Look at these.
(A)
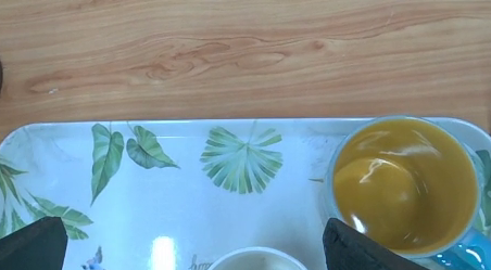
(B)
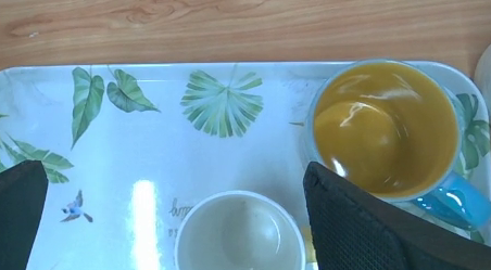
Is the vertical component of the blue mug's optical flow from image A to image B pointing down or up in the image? Up.
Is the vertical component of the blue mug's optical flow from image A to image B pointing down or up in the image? Up.
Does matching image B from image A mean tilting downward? Yes.
